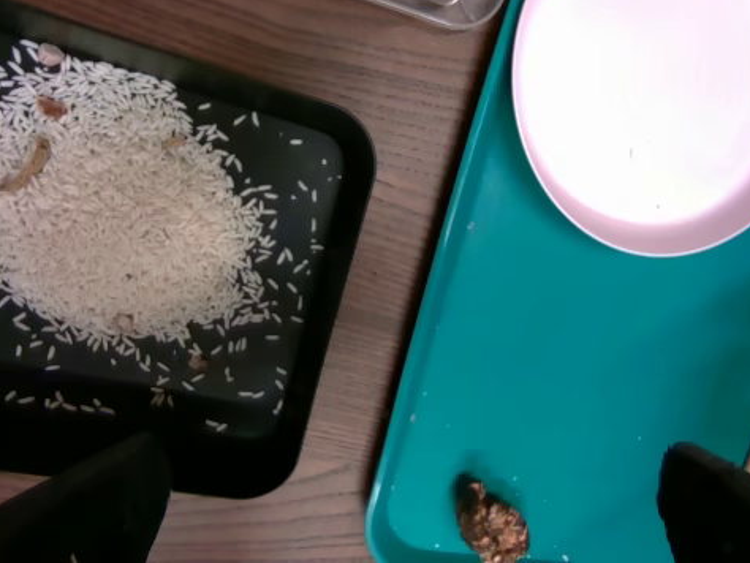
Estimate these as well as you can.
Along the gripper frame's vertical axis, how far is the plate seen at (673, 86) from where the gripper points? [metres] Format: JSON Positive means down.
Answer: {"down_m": -0.044}
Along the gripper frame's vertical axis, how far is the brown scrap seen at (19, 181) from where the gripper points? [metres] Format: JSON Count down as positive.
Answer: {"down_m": -0.012}
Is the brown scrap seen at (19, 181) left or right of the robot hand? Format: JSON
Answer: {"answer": "left"}
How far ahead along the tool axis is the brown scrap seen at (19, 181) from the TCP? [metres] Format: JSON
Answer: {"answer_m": 0.149}
